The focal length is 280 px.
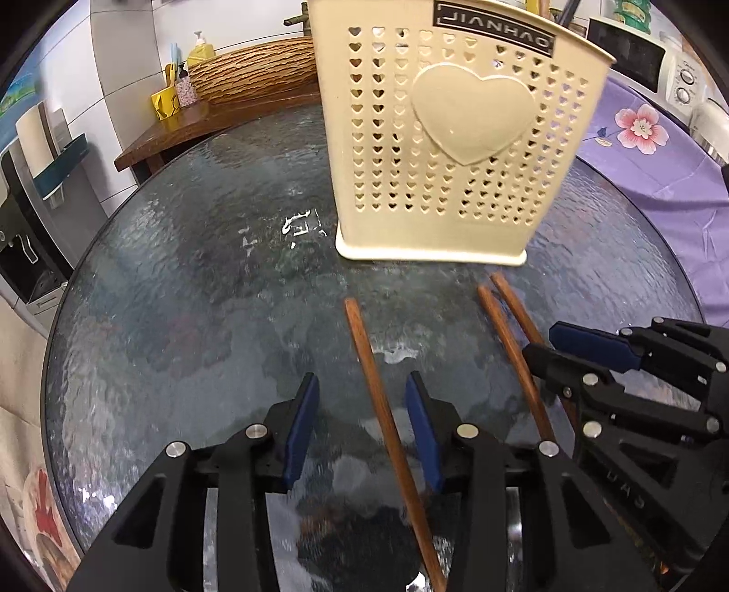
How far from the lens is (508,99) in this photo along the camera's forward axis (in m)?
0.082

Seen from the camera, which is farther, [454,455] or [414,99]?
[414,99]

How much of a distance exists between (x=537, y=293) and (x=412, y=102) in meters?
0.141

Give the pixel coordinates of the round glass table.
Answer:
(182, 296)

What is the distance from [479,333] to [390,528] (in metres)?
0.111

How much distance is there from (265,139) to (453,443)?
39.8cm

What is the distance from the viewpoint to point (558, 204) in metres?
0.229

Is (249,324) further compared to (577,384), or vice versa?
(249,324)

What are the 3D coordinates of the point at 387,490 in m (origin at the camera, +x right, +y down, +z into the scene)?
(0.011, 0.080, 0.103)

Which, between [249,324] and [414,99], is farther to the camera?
[249,324]

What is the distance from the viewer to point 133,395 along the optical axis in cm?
12.2

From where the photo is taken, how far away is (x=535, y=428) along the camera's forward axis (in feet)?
0.374

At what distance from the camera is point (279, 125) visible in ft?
1.149

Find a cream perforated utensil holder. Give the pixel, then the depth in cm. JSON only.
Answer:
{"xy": [451, 137], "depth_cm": 10.4}

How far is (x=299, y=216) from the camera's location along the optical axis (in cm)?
20.6

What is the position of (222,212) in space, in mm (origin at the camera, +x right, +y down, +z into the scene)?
(-126, -85, 217)

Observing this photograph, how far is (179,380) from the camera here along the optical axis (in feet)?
0.428

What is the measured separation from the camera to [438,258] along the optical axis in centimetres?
17.2

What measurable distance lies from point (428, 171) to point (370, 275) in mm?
72
